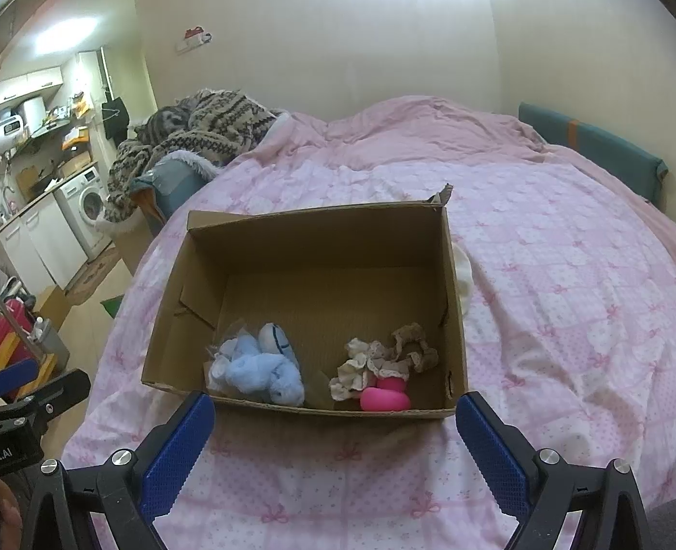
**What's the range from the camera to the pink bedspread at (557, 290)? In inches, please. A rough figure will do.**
13

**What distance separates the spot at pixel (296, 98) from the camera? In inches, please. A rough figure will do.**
59

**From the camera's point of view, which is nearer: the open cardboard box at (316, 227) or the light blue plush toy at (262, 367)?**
light blue plush toy

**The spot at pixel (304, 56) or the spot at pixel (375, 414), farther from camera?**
spot at pixel (304, 56)

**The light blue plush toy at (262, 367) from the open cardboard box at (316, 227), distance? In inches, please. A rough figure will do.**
6

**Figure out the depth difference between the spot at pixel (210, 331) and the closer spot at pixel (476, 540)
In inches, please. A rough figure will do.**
8

